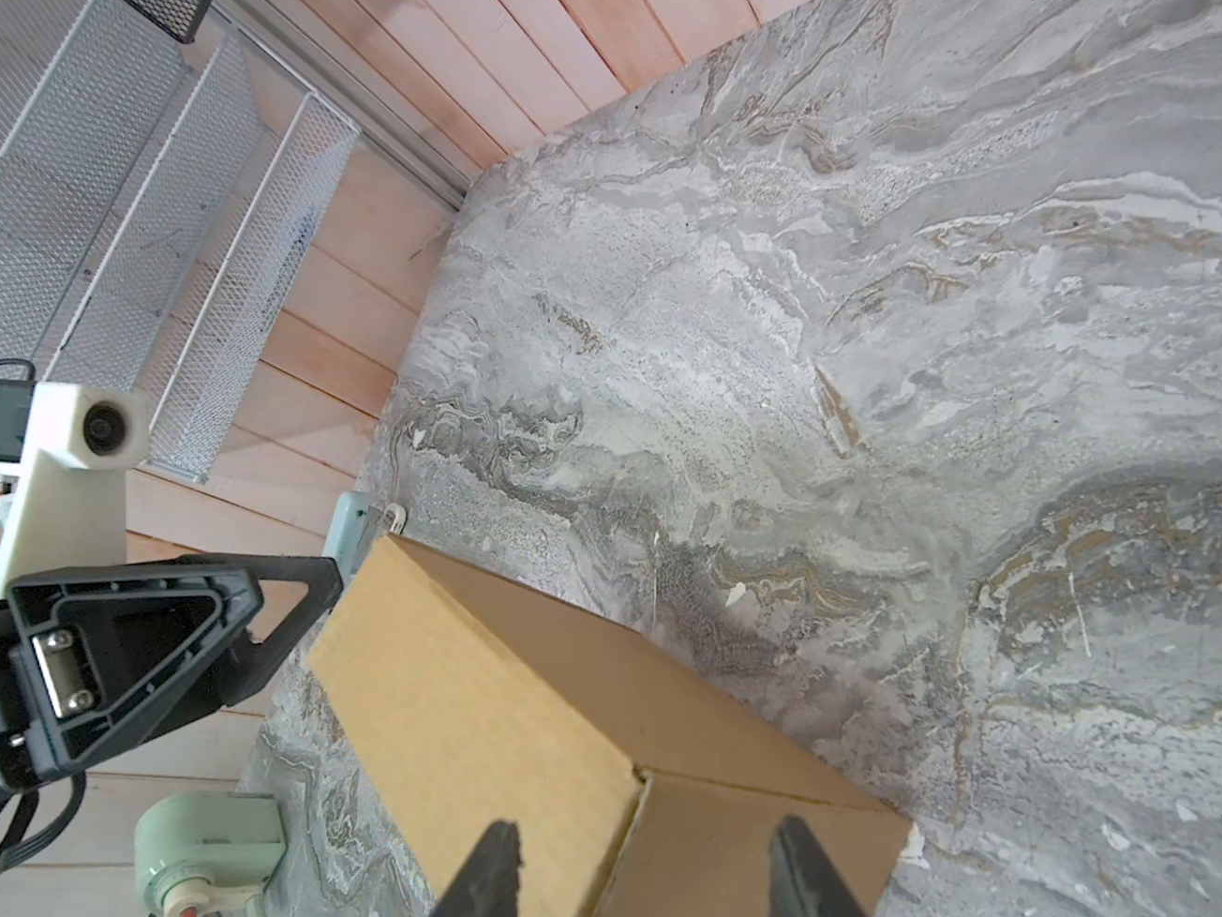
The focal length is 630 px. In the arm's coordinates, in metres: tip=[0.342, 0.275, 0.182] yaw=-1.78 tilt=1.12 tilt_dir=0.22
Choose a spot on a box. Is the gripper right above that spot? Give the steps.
Box: pixel (486, 702)
Spot straight below the gripper: (976, 864)
Gap right in the image ≈ -0.062 m
Gap up in the image ≈ 0.031 m
Image right, in the arm's axes = (cos(yaw), sin(yaw)) = (cos(-1.78), sin(-1.78)) = (-0.208, -0.978)
Image up, in the arm's axes = (-sin(yaw), cos(yaw)) = (0.978, -0.208)
Move = gap right × image right + gap up × image up = -0.062 × (-0.208, -0.978) + 0.031 × (0.978, -0.208) = (0.043, 0.054) m
New position = tip + move = (0.342, 0.275) + (0.043, 0.054) = (0.385, 0.329) m
Length of the move = √(0.043² + 0.054²) = 0.069 m
Lined up (within 0.02 m)? 0.069 ≥ 0.02, so no
